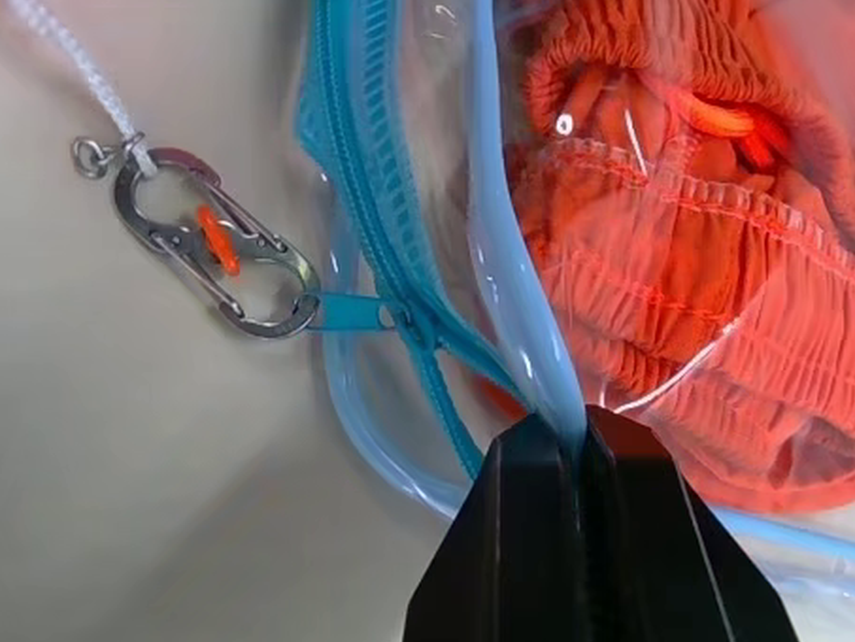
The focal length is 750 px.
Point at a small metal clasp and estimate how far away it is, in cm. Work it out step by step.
Pixel: (233, 236)
Endpoints: (187, 273), (246, 212)
Span in the image = √((246 − 187)² + (273 − 212)²) = 85 px
Real span ≈ 1.2 cm
Distance from the camera = focal length × real span / span in the image = 750 × 1.2 / 85 = 10.6 cm
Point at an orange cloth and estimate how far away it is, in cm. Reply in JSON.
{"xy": [786, 219], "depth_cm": 12.7}
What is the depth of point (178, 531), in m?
0.10
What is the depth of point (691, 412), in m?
0.12
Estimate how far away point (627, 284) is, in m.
0.11
